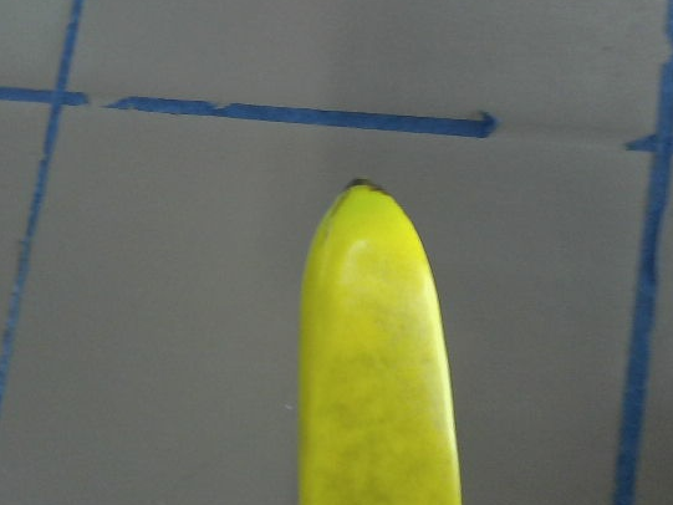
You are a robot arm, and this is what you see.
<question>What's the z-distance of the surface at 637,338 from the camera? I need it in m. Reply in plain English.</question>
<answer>The surface at 637,338 sits 0.303 m from the camera.</answer>
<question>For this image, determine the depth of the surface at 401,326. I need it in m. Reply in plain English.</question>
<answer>The depth at the surface at 401,326 is 0.125 m.</answer>
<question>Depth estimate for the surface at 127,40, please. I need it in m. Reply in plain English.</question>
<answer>The surface at 127,40 has a depth from the camera of 0.409 m.</answer>
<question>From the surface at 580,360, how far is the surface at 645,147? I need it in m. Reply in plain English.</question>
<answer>From the surface at 580,360 to the surface at 645,147 it is 0.120 m.</answer>
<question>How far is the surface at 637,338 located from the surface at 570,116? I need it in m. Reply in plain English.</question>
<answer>Measured in 3D, the distance from the surface at 637,338 to the surface at 570,116 is 0.126 m.</answer>
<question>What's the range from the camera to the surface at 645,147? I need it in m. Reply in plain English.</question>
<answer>Relative to the camera, the surface at 645,147 sits at a depth of 0.315 m.</answer>
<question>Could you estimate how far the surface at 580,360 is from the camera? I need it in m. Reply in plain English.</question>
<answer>The distance between the lens and the surface at 580,360 is 0.309 m.</answer>
